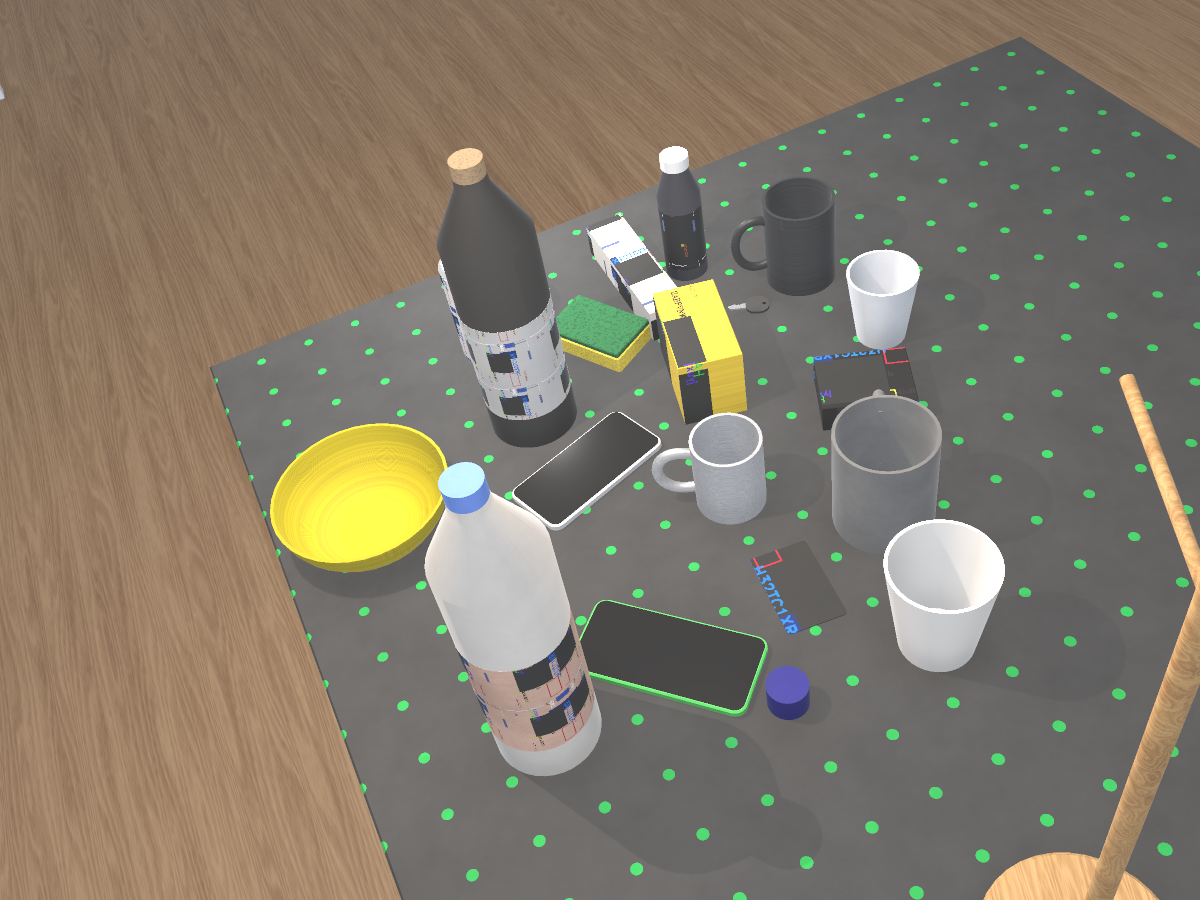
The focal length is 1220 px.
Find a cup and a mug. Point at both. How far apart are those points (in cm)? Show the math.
Cup: pixel (941, 582), depth ≈ 99.6 cm
Mug: pixel (883, 447), depth ≈ 109.0 cm
Difference in the image plane ≈ 11.3 cm
Depth difference = 109.0 - 99.6 = 9.4 cm
Distance = sqrt(difference in the image plane^2 + depth difference^2) = sqrt(11.3^2 + 9.4^2) = 14.7 cm
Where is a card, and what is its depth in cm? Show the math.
Position in the image: (797, 587)
Edge pixels: (771, 600), (823, 573)
Size in pixels = sqrt((823 - 771)^2 + (600 - 573)^2) = 59 px
Real size ≈ 5.2 cm
Distance from the camera = focal length * real size / size in pixels = 1220 * 5.2 / 59 = 107.5 cm
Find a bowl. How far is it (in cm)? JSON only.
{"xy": [360, 497], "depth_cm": 119.6}
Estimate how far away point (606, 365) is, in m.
1.270
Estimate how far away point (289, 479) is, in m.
1.166
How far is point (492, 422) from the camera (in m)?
1.221
